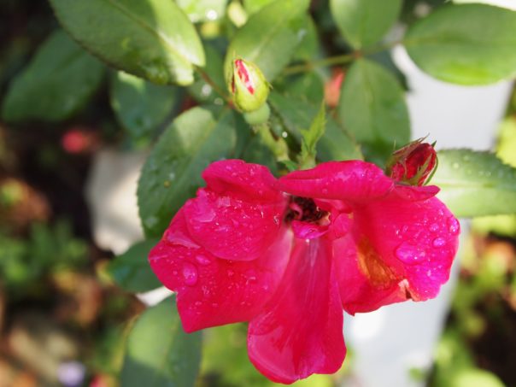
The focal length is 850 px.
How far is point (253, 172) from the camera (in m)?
0.186
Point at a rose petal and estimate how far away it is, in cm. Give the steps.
Position in the image: (301, 319)
Endpoints: (284, 382), (321, 238)
Size in the image = sqrt((321 - 284)**2 + (382 - 238)**2) = 149 px
Real size ~ 3.4 cm
Depth = focal length * real size / size in the image = 850 * 3.4 / 149 = 19.4 cm
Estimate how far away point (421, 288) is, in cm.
18.5
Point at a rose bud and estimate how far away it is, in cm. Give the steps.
Position in the image: (248, 86)
Endpoints: (242, 59), (254, 110)
Size in the image = sqrt((254 - 242)**2 + (110 - 59)**2) = 52 px
Real size ~ 1.3 cm
Depth = focal length * real size / size in the image = 850 * 1.3 / 52 = 21.2 cm
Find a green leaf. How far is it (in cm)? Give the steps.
Position in the image: (182, 164)
Endpoints: (143, 224), (219, 109)
Size in the image = sqrt((219 - 143)**2 + (224 - 109)**2) = 138 px
Real size ~ 3.6 cm
Depth = focal length * real size / size in the image = 850 * 3.6 / 138 = 22.2 cm
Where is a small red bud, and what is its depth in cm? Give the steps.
Position in the image: (413, 163)
Endpoints: (390, 176), (435, 150)
Size in the image = sqrt((435 - 390)**2 + (176 - 150)**2) = 52 px
Real size ~ 1.2 cm
Depth = focal length * real size / size in the image = 850 * 1.2 / 52 = 19.6 cm
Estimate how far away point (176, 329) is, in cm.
25.2
